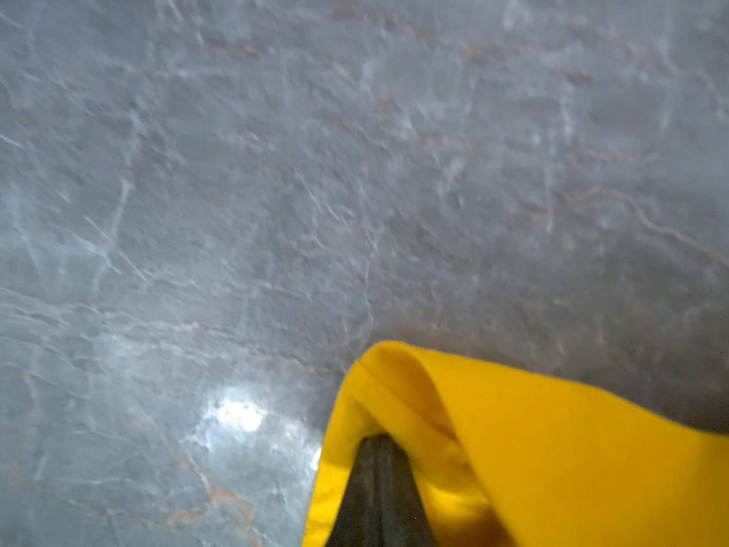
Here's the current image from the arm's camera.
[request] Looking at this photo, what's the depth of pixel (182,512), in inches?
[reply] about 4.2 inches
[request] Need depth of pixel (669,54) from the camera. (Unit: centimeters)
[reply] about 7.4 centimeters
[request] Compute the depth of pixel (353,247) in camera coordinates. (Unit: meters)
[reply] about 0.089 meters
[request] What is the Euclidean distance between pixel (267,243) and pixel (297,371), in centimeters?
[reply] about 3.8 centimeters
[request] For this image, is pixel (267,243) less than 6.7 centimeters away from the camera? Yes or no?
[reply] no
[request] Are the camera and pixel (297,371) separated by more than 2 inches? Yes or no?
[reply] yes
